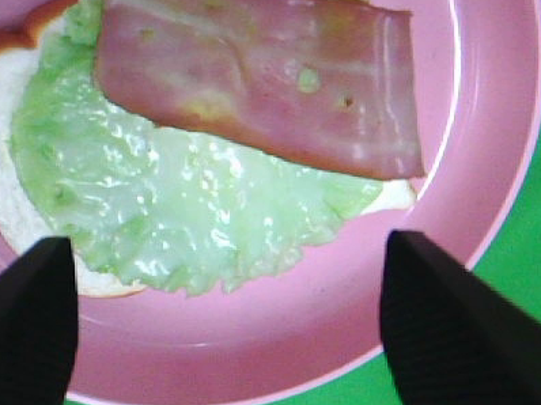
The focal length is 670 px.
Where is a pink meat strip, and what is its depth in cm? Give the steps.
Position in the image: (257, 68)
Edges: (99, 32), (415, 100)
Apparent size = sqrt((415 - 99)^2 + (100 - 32)^2) = 323 px
Physical size ≈ 8.6 cm
Depth = focal length * physical size / apparent size = 670 * 8.6 / 323 = 17.8 cm
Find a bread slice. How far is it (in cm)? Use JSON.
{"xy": [0, 136], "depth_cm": 19.6}
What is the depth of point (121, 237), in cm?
21.0
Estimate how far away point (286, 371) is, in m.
0.240
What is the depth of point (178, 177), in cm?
20.7
